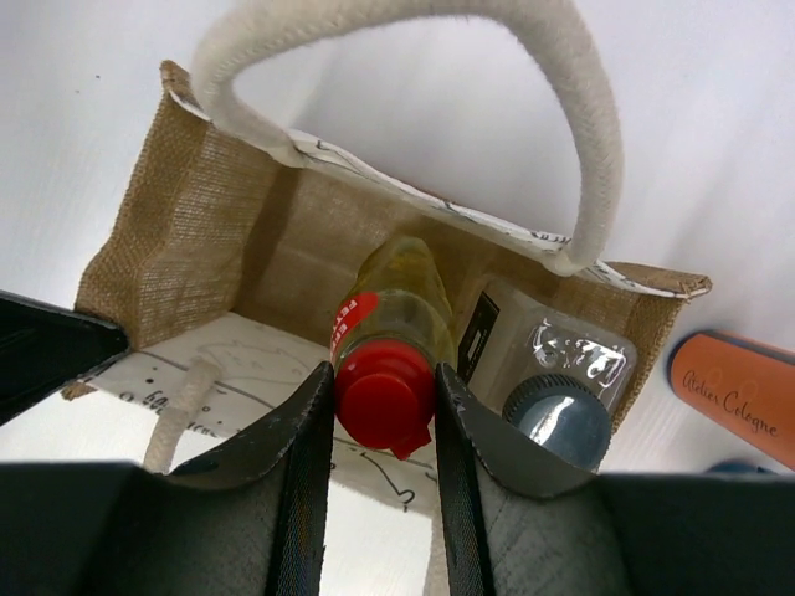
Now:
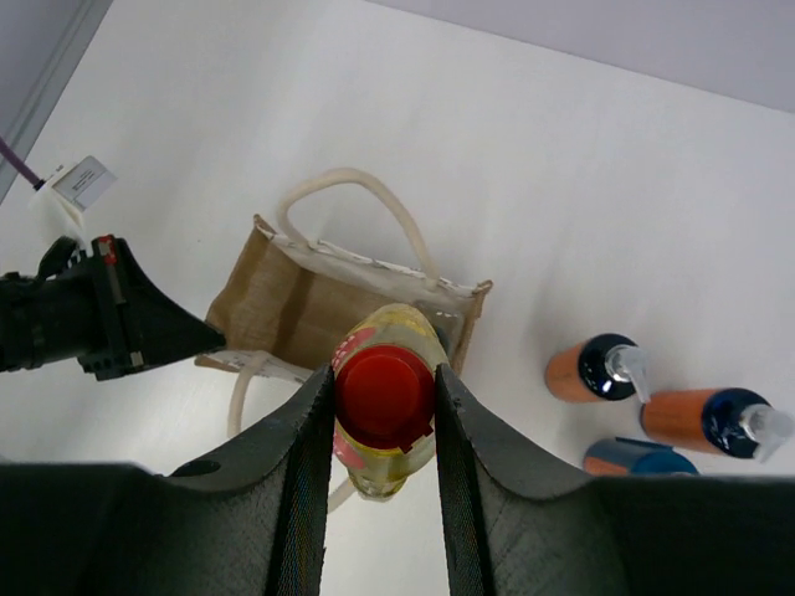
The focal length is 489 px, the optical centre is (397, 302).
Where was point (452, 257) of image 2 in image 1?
[550, 151]
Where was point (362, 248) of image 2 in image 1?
[391, 120]
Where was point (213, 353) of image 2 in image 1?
[98, 373]
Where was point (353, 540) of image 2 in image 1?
[355, 557]
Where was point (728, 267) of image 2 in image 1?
out of view
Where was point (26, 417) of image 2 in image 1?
out of view
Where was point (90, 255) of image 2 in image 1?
moved
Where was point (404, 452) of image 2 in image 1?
moved
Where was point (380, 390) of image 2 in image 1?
moved
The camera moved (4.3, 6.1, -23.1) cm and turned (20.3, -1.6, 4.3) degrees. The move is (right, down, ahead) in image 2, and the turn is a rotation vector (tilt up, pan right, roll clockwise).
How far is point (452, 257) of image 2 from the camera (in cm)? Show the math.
Match in image 1: (550, 151)
Lens distortion: small
Corrected for the turn = (550, 151) rotated by (-20.3, 1.6, -4.3) degrees = (553, 317)
Shift in x = 553 - 452 = 101 px
Pixels from centre = 553 - 397 = 156 px
Depth = (focal length · move right - pixels from centre · move ahead) / shift = (489 · 4.3 - 156 · (-23.1)) / 101 = (2102.7 - (-3603.6)) / 101 = 5706.3 / 101 = 56.5 cm
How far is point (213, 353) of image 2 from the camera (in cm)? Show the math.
Match in image 1: (98, 373)
Lens distortion: small
Corrected for the turn = (98, 373) rotated by (-20.3, 1.6, -4.3) degrees = (92, 591)
Shift in y = 591 - 353 = 238 px
Pixels from centre = 591 - 302 = 289 px
Depth = (focal length · move down - pixels from centre · move ahead) / shift = (489 · 6.1 - 289 · (-23.1)) / 238 = (2982.9 - (-6675.9)) / 238 = 9658.8 / 238 = 40.6 cm
